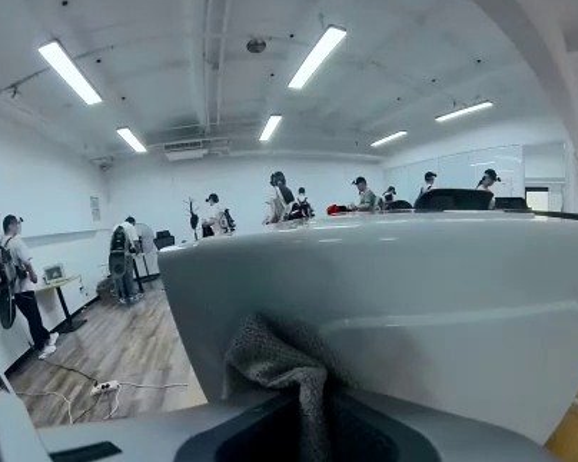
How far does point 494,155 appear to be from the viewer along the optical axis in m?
3.041

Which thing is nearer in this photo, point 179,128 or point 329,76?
point 329,76

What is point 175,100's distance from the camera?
3.555 metres

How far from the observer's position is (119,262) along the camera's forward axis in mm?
3405

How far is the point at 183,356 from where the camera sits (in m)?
1.624

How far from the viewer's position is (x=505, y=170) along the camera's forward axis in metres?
2.874

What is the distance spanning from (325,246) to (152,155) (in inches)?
232.79

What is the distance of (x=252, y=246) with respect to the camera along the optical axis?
10.2cm

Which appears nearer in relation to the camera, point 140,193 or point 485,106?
point 485,106

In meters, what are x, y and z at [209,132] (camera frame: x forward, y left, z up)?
(4.755, 1.773, 2.227)

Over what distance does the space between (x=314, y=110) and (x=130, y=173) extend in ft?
14.100

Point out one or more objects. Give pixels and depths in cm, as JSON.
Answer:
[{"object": "grey cloth", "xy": [314, 429], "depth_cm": 7.0}]

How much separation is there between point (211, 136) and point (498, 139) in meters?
5.774

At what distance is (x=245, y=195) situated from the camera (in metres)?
5.191

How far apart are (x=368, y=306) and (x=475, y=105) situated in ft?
14.289

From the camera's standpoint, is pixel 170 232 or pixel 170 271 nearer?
pixel 170 271

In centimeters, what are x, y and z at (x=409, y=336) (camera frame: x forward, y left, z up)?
(8.6, -5.8, -5.0)

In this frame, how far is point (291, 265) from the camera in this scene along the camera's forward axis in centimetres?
9.9
